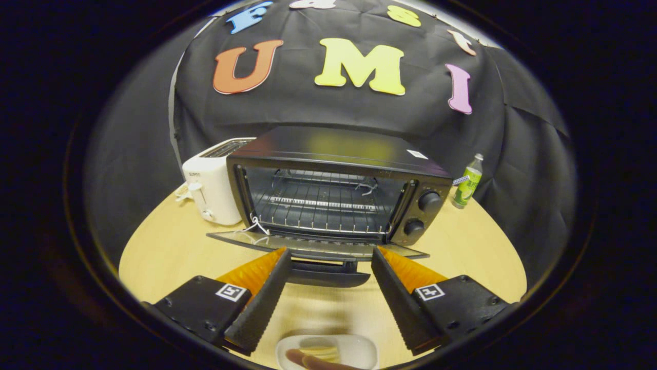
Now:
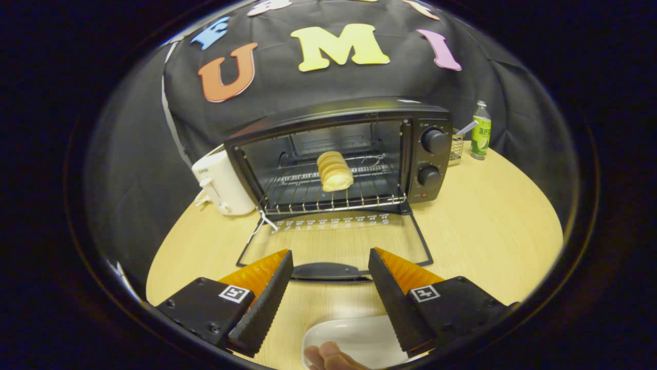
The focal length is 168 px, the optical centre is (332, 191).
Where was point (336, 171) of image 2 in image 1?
moved
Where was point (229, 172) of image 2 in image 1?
[223, 184]
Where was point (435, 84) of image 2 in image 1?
[439, 125]
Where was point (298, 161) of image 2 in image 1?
[290, 179]
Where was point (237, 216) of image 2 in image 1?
[220, 224]
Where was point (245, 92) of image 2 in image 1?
[253, 91]
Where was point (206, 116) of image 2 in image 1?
[207, 106]
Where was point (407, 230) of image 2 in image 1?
hidden
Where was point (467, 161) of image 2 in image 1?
[447, 208]
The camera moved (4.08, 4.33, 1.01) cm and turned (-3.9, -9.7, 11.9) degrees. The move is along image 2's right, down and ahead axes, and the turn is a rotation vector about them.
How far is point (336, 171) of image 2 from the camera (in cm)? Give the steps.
Match in image 1: it moved, so can't triangulate
Estimated depth ≈ 23.8 cm
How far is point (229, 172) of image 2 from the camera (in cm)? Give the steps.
Match in image 1: (223, 184)
Lens distortion: too large to triangulate
Estimated depth ≈ 26.6 cm
